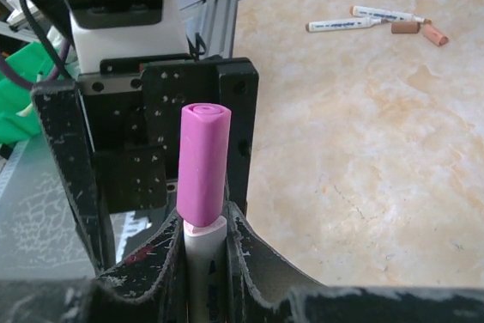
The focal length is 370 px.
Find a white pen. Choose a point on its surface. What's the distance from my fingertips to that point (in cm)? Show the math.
Where the fingertips would meet: at (209, 212), depth ≈ 14.9 cm
White pen: at (356, 22), depth ≈ 48.9 cm
Ahead = object depth − fingertip depth = 48.9 − 14.9 = 34.0 cm
Right of the fingertips ≈ 18.6 cm
Down from the fingertips ≈ -20.3 cm
Straight-line distance = √(ahead² + right² + down²) = √(34.0² + 18.6² + (-20.3)²) = 43.7 cm
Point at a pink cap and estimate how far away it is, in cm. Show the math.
Position in the image: (204, 117)
Edge pixels: (178, 163), (226, 167)
Apparent size = √((226 − 178)² + (167 − 163)²) = 48 px
Real size ≈ 1.3 cm
Distance = focal length × real size ÷ apparent size = 370 × 1.3 ÷ 48 = 10.0 cm
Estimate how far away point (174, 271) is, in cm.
8.2
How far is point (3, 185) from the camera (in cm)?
71.7
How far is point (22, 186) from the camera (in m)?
0.674
